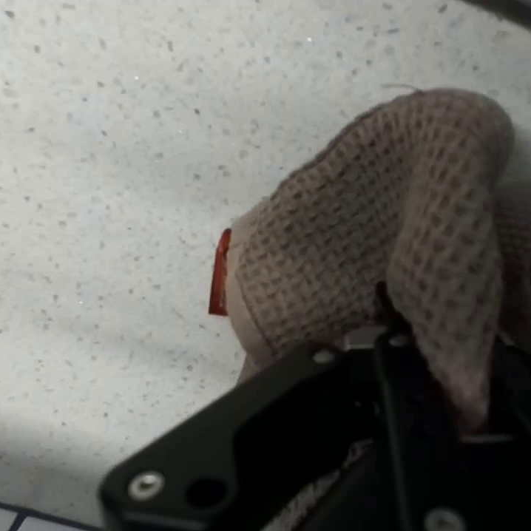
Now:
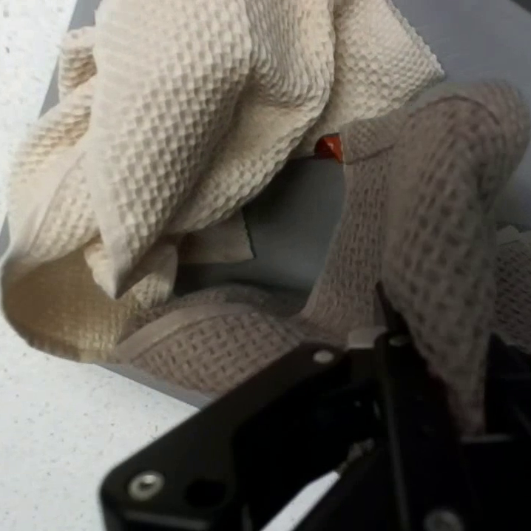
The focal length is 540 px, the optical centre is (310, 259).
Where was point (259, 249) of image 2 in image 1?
out of view
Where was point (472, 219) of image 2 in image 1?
moved
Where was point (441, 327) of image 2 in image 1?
moved
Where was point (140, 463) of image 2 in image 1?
on the gripper
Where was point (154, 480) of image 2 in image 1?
on the gripper
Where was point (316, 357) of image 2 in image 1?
on the gripper
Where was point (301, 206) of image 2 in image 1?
out of view
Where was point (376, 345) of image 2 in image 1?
on the gripper
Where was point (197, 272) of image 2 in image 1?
out of view
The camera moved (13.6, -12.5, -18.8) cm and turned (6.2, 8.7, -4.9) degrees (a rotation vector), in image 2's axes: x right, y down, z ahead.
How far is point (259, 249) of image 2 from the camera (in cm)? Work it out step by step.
In image 1: out of view, so can't triangulate
Depth ≈ 31.1 cm
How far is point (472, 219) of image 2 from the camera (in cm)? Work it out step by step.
In image 1: it moved, so can't triangulate
Depth ≈ 12.6 cm
